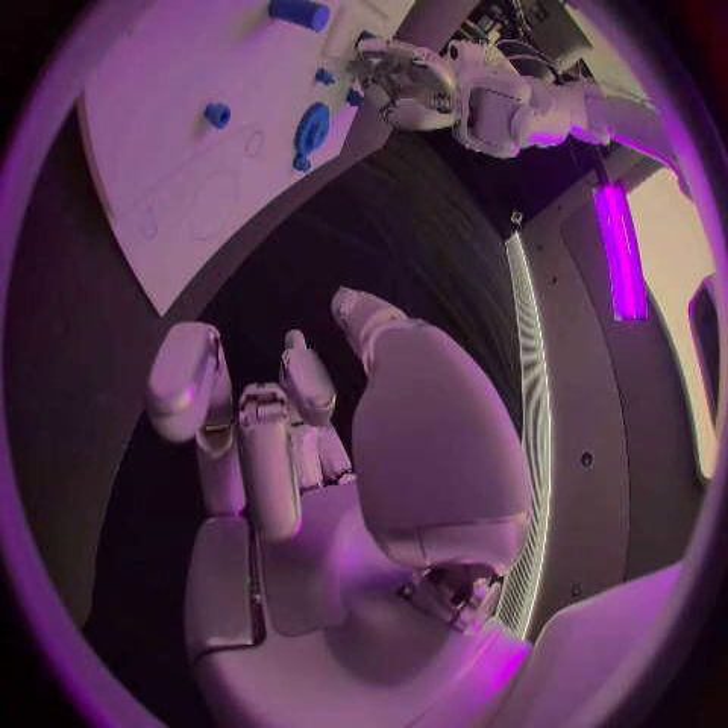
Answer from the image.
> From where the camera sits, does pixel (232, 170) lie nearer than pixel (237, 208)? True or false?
True.
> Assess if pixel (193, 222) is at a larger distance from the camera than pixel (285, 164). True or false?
False.
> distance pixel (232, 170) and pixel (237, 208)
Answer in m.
0.048 meters.
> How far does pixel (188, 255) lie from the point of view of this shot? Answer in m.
0.149 meters.
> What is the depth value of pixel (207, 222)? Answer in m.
0.149 meters.
